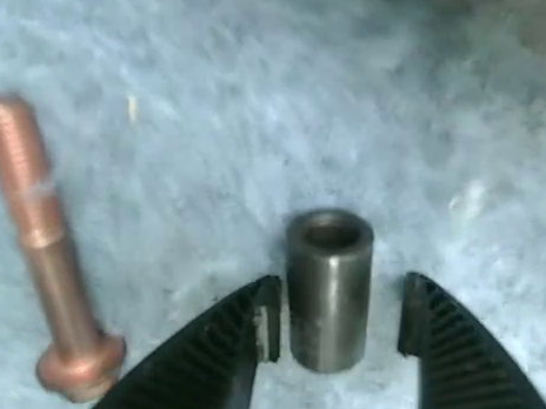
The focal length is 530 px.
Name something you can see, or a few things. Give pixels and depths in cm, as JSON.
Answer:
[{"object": "loose sleeve", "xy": [328, 288], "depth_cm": 10.5}]

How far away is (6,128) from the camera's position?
0.338ft

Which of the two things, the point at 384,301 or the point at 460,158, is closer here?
the point at 460,158

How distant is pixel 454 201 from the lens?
10.7 cm

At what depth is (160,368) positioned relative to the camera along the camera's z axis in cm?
9.4

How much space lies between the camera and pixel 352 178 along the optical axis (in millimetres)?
107

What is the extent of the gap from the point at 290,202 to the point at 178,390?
0.139 ft

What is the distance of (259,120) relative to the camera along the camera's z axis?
0.102 metres

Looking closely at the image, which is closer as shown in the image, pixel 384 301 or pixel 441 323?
pixel 441 323

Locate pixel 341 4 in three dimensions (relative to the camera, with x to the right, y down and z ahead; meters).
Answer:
(0.012, -0.034, 0.088)

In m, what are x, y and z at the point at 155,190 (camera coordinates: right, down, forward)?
(-0.024, -0.003, 0.114)

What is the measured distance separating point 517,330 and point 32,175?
11.3 centimetres

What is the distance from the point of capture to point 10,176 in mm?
108

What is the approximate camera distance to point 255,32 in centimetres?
9.3

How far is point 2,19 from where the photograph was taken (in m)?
0.097

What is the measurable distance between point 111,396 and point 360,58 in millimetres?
70

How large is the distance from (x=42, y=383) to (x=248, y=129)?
0.082m

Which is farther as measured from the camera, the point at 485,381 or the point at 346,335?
the point at 346,335
